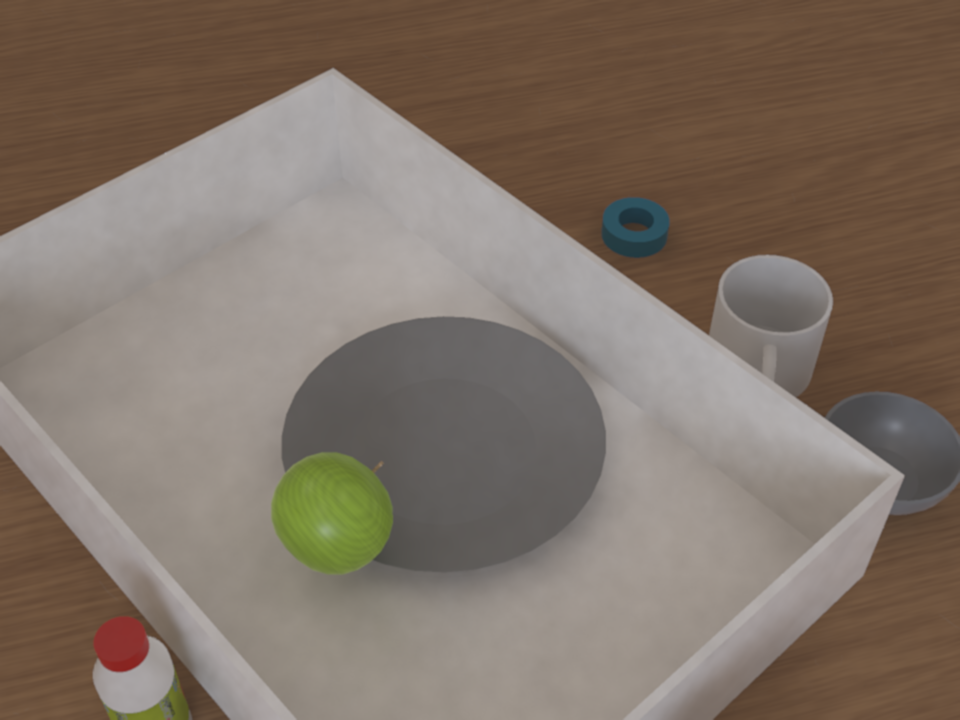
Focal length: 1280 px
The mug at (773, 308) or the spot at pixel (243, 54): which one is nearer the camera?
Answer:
Going with the mug at (773, 308).
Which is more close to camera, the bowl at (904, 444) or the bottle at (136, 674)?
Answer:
That would be the bottle.
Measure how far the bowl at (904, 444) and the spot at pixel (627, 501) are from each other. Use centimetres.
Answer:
It's about 22.2 cm.
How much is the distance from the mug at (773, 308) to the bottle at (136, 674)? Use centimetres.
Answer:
They're about 58.6 cm apart.
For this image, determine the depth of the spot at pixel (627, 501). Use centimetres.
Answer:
Roughly 96.0 cm.
